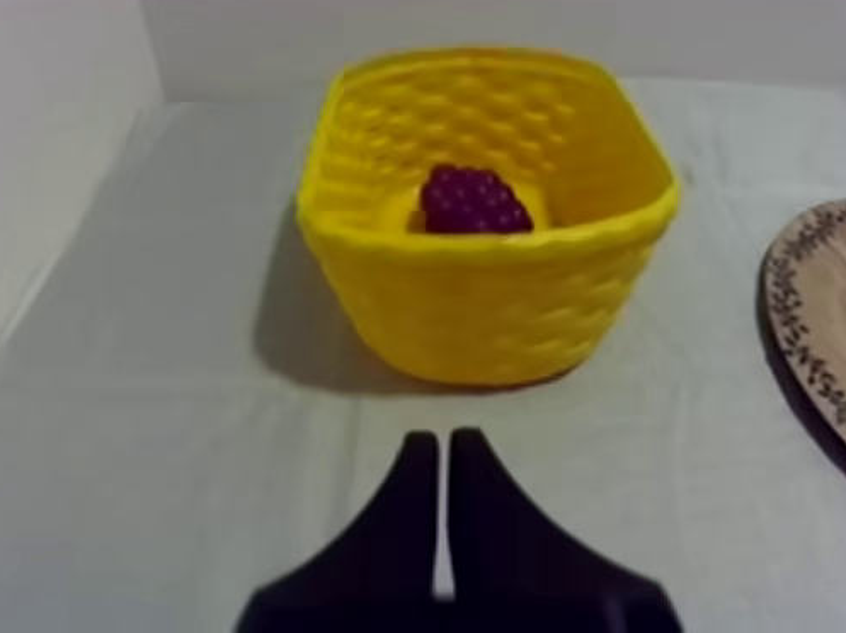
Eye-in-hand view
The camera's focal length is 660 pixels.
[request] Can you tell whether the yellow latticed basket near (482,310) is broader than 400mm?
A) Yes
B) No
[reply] B
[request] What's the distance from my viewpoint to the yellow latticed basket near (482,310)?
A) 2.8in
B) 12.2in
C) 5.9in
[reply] B
